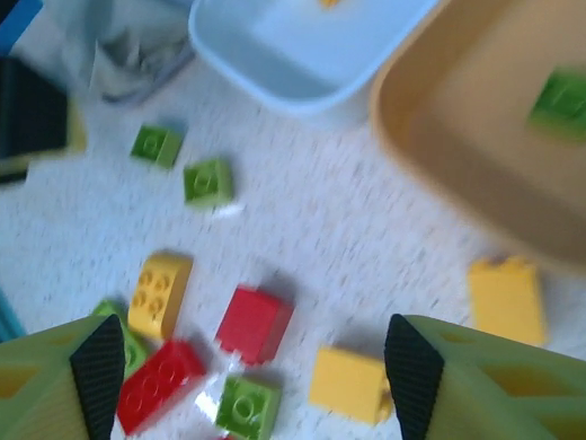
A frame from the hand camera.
Query: What is the lateral distance, with direction, from the gripper tips to the red block at pixel (172,371)?
Result: Roughly 52 millimeters left.
Query: Quick one: fingertip distance to the light green lego at pixel (250,403)?
Result: That's about 205 millimeters.
Query: you're the gripper. is the yellow lego at pixel (154,307) less than 500 millimeters from your fingertips?
Result: yes
Query: Up or down from the gripper's aim in the wrist cam: how far to the red block at pixel (172,371)?
Result: I'd say 176 millimeters down.
Query: Give the along-axis distance from the fingertip plane to the red block at pixel (172,371).
Result: Something like 136 millimeters.
